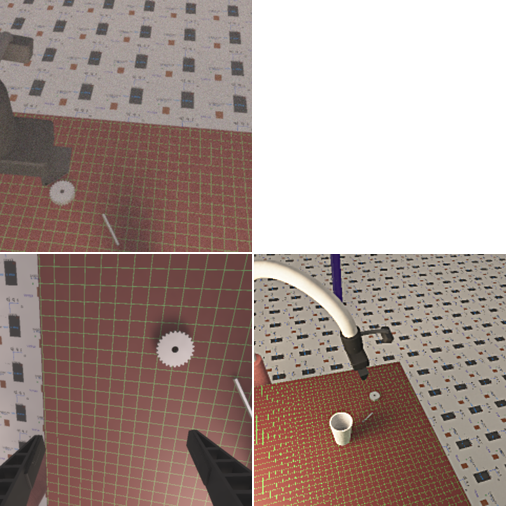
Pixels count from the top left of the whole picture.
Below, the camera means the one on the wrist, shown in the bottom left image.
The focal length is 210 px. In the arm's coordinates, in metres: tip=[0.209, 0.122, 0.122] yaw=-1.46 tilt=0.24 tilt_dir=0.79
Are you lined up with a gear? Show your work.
Gear: at (180, 351)
Going straight down, the gripper lands at: (127, 384)
Gap right in the picture ≈ 0.063 m
Gap up in the picture ≈ 0.044 m
Picture right, in the arm's axes = (cos(yaw), sin(yaw)) = (cos(-1.46), sin(-1.46)) = (0.111, -0.994)
Picture up, in the arm's axes = (-sin(yaw), cos(yaw)) = (0.994, 0.111)
Move = gap right * picture right + gap up * picture up = 0.063 * (0.111, -0.994) + 0.044 * (0.994, 0.111) = (0.051, -0.058) m
Target = tip + move = (0.209, 0.122) + (0.051, -0.058) = (0.260, 0.064) m
Length of the move = sqrt(0.051^2 + (-0.058)^2) = 0.077 m
Lined up (within 0.02 m)? 0.077 >= 0.02, so no
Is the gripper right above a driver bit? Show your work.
Driver bit: at (244, 398)
Going straight down, the gripper lands at: (127, 384)
Gap right in the picture ≈ 0.140 m
Gap up in the picture ≈ -0.016 m
Picture right, in the arm's axes = (cos(yaw), sin(yaw)) = (cos(-1.46), sin(-1.46)) = (0.111, -0.994)
Picture up, in the arm's axes = (-sin(yaw), cos(yaw)) = (0.994, 0.111)
Move = gap right * picture right + gap up * picture up = 0.140 * (0.111, -0.994) + (-0.016) * (0.994, 0.111) = (0.000, -0.141) m
Target = tip + move = (0.209, 0.122) + (0.000, -0.141) = (0.209, -0.019) m
Length of the move = sqrt(0.000^2 + (-0.141)^2) = 0.141 m
Lined up (within 0.02 m)? 0.141 >= 0.02, so no
